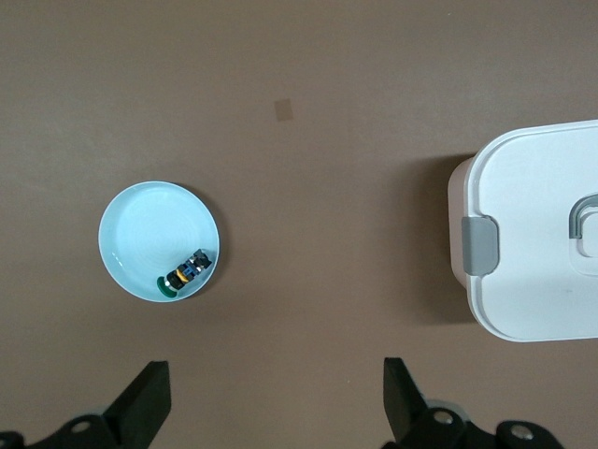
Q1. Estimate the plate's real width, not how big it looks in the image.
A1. 186 mm.

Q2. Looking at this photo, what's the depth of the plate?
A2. 557 mm.

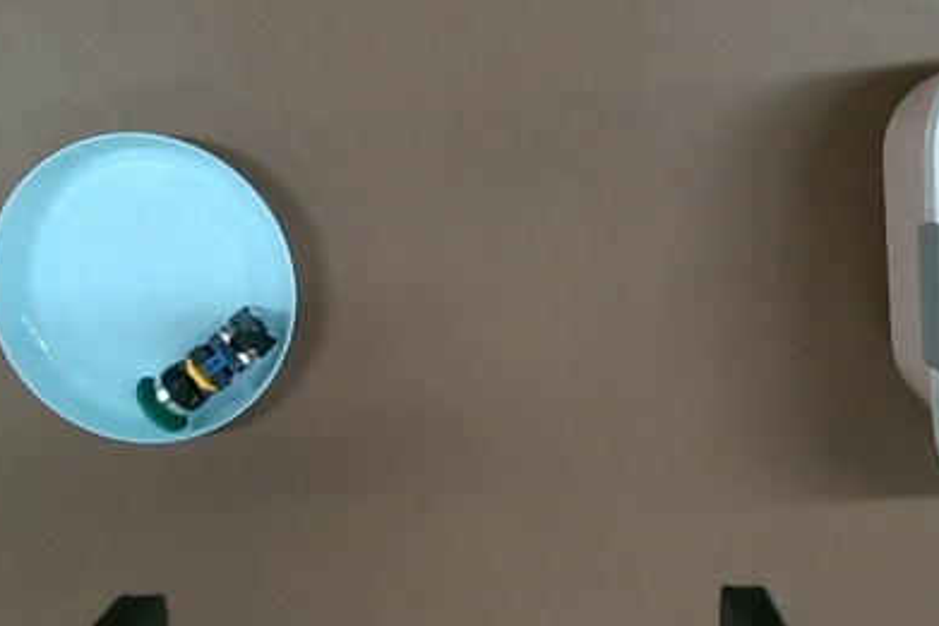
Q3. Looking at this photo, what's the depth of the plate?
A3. 557 mm.

